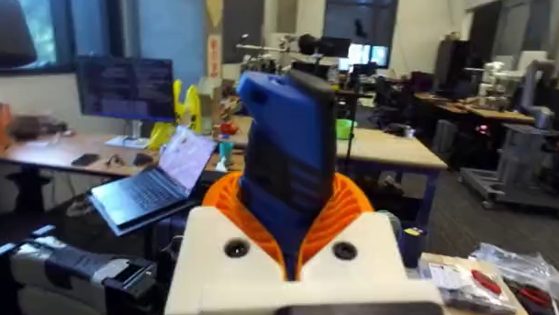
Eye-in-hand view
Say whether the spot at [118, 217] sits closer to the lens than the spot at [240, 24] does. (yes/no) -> Yes
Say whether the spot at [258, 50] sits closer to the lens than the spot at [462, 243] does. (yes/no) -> No
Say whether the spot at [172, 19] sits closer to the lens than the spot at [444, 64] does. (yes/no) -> Yes
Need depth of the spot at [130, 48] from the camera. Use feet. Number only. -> 10.0
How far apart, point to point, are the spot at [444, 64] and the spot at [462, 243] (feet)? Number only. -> 12.5
